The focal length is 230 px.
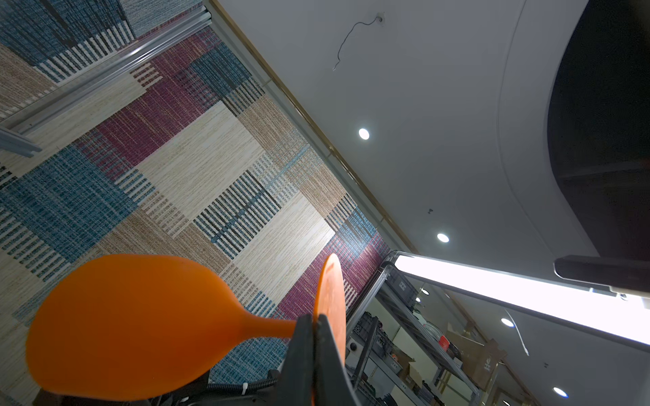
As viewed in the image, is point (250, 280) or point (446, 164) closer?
point (250, 280)

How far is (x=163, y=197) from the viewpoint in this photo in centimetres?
64.2

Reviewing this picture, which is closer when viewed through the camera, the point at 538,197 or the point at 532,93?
the point at 532,93

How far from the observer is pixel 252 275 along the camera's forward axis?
712mm

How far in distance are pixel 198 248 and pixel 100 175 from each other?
0.30 metres

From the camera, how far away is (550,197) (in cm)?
149.6

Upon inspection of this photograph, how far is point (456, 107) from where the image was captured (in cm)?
149.0

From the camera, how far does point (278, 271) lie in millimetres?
741

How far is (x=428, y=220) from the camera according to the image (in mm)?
2516

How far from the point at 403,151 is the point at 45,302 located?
2.25 metres

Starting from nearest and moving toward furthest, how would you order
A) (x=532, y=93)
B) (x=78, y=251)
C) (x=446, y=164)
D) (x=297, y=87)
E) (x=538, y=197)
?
(x=78, y=251) < (x=532, y=93) < (x=538, y=197) < (x=446, y=164) < (x=297, y=87)

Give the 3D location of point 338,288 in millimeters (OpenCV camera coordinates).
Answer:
(14, 48, 127)

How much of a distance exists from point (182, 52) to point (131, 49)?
128 mm

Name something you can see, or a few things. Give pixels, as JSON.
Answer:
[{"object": "bowl", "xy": [123, 323]}]

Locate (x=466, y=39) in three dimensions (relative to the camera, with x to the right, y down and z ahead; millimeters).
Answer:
(823, -783, 1210)

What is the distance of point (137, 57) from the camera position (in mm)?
632

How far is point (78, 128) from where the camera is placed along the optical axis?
0.59 m

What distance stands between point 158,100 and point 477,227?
251.3cm
